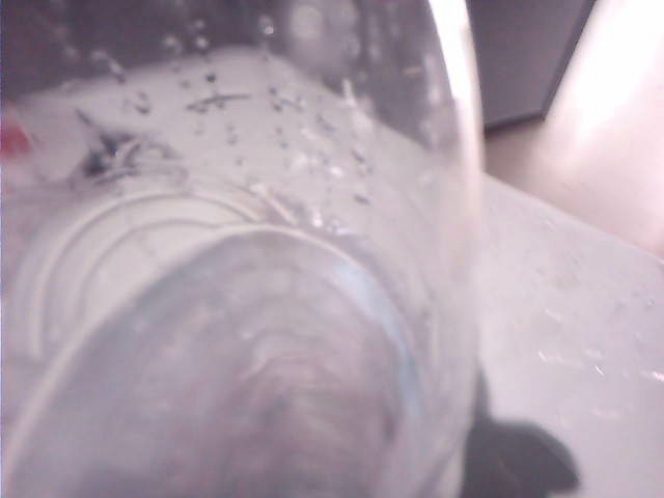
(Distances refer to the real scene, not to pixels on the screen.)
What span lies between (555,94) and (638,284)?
209.3cm

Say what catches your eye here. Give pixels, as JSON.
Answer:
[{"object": "bottle", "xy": [240, 259]}]

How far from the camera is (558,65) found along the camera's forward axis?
1.98 metres

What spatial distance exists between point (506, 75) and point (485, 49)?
21.8 centimetres

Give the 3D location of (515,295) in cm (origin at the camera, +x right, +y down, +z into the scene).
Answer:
(11.5, 3.1, 30.6)

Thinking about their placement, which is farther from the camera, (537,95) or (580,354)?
(537,95)

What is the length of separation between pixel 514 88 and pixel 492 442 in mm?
1955

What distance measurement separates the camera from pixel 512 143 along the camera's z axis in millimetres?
2090

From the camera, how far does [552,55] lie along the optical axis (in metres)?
1.92

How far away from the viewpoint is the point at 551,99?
6.949 feet

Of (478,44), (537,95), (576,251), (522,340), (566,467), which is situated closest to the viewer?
(566,467)

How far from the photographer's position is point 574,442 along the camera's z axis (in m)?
0.23

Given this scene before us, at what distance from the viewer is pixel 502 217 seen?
0.37 metres

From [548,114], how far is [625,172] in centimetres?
50.0

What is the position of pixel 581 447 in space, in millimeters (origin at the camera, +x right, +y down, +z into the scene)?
(120, 98, 233)

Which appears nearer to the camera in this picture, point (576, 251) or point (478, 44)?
point (576, 251)

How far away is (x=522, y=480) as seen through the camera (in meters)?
0.22

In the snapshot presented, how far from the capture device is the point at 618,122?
236.9cm
